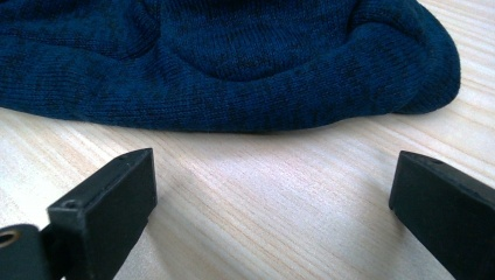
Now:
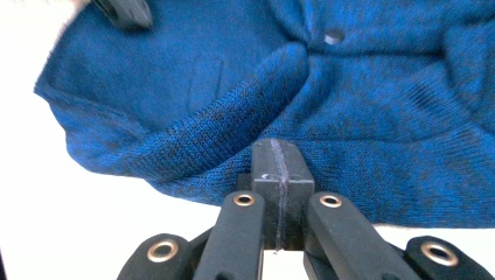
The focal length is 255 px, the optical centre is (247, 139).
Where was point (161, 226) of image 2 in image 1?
out of view
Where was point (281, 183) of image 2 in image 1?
moved
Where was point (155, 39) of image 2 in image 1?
out of view
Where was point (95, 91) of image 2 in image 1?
out of view
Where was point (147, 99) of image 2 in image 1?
out of view
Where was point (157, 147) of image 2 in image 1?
out of view
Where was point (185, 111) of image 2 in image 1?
out of view
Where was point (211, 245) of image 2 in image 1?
on the gripper
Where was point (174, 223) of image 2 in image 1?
out of view
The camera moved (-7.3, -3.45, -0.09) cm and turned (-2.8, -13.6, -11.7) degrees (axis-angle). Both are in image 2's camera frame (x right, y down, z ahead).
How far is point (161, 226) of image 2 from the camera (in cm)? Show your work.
Same point in image 1: out of view, so can't triangulate
Estimated depth ≈ 12.2 cm
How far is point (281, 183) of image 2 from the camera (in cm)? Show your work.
Same point in image 1: it moved, so can't triangulate
Estimated depth ≈ 7.3 cm
